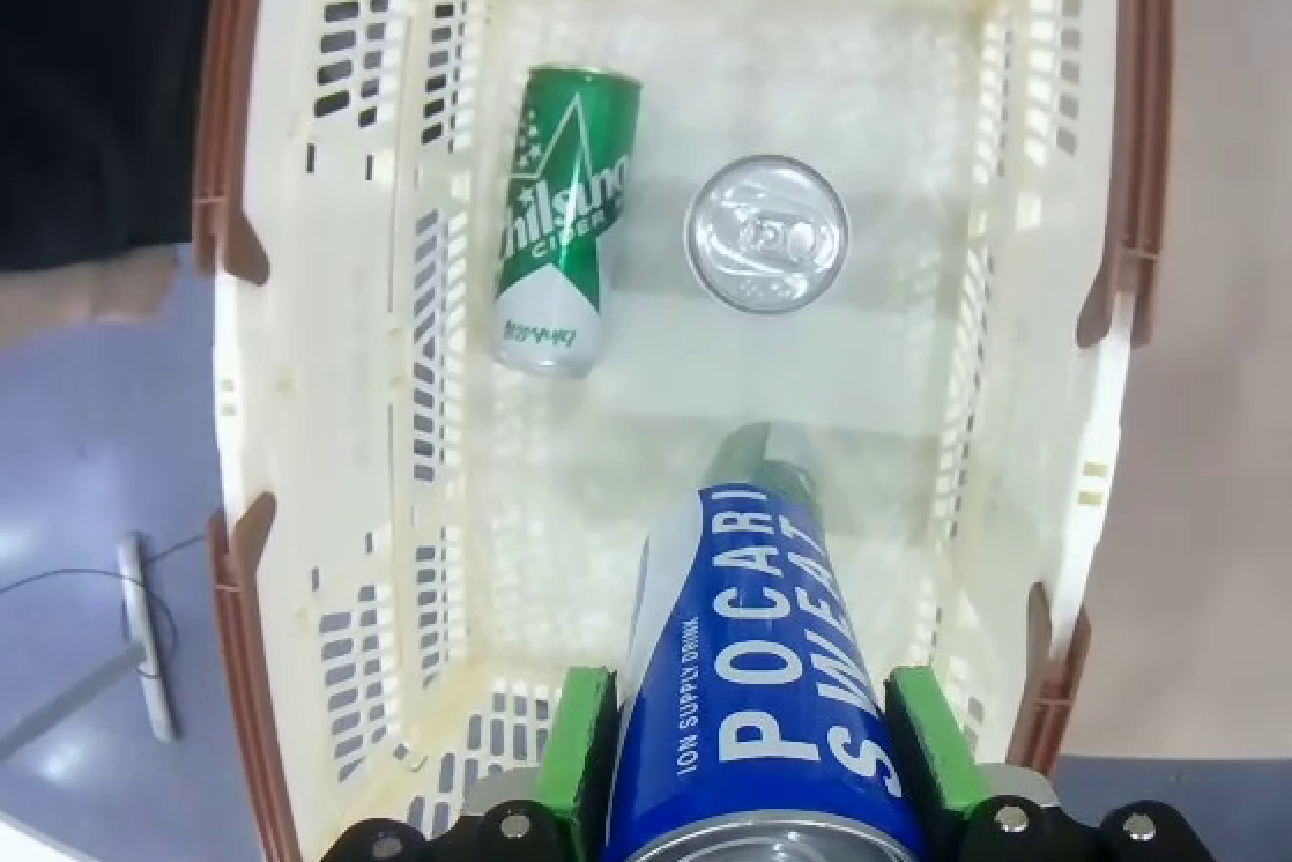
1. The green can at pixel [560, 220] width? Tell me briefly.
Probably around 0.044 meters.
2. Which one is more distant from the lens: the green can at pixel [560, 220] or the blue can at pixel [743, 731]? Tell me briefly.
I'd go with the green can.
